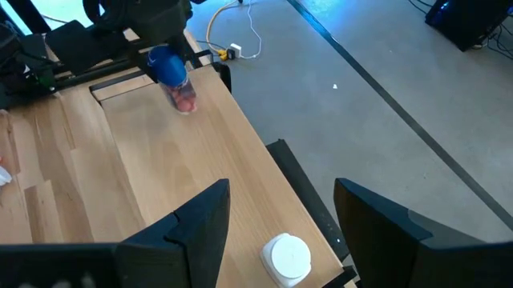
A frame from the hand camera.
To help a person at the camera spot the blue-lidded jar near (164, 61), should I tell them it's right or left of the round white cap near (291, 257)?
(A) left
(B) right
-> (A) left
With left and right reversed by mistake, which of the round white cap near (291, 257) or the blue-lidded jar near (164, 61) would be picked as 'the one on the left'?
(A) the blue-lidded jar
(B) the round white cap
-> (B) the round white cap
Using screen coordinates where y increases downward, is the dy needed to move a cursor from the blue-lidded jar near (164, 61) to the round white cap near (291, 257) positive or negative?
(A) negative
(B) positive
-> (B) positive
